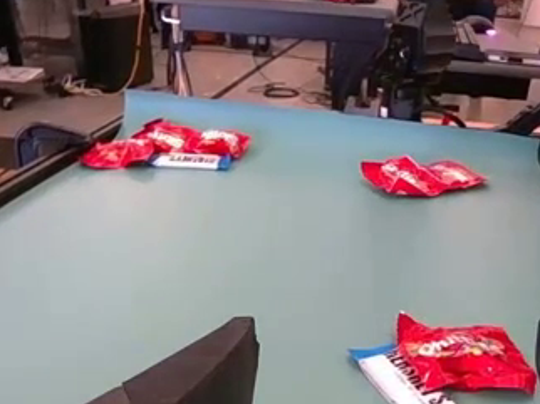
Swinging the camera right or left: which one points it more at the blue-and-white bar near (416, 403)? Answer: right
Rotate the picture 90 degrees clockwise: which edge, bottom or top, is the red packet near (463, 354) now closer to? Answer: bottom
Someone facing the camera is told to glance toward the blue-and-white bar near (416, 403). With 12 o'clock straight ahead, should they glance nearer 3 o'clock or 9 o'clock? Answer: 9 o'clock
